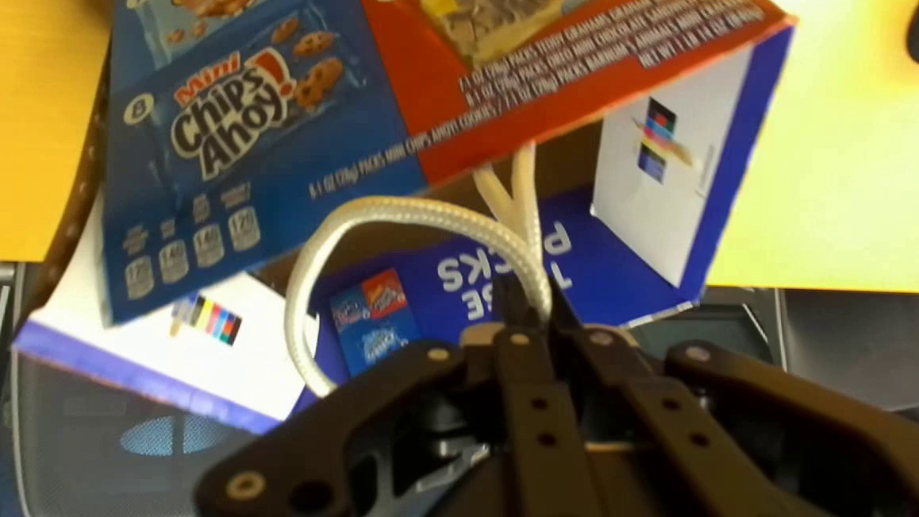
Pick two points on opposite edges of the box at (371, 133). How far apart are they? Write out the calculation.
Physical size ~ 25.6 cm
Edge pixels: (108, 132), (756, 135)
Size in the image = sqrt((756 - 108)**2 + (135 - 132)**2) = 648 px
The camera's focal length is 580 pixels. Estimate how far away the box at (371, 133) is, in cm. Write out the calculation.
Depth = focal length * physical size / size in the image = 580 * 25.6 / 648 = 22.9 cm
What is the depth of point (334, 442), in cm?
9.4
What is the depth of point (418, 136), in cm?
19.7
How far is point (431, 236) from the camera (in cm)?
36.2
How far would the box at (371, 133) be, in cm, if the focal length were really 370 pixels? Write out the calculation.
Depth = focal length * physical size / size in the image = 370 * 25.6 / 648 = 14.6 cm
